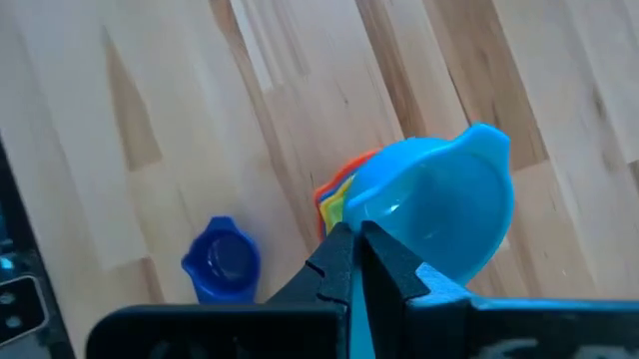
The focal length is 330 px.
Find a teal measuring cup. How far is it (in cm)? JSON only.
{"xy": [431, 188], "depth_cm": 12.5}
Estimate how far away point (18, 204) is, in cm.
27.4
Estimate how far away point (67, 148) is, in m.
0.268
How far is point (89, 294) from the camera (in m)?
0.269
